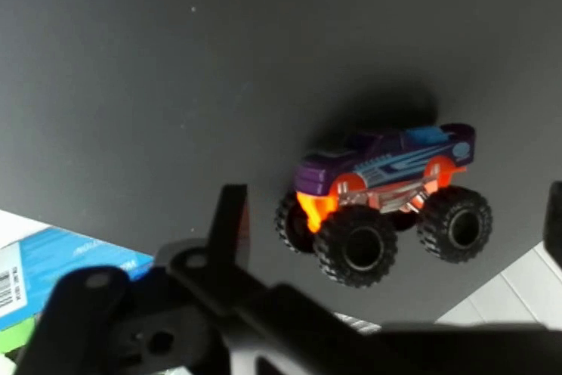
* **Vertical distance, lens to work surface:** 0.138 m.
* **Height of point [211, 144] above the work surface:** 0.000 m.
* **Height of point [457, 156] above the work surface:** 0.025 m.
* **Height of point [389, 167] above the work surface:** 0.025 m.
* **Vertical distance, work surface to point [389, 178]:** 0.028 m.
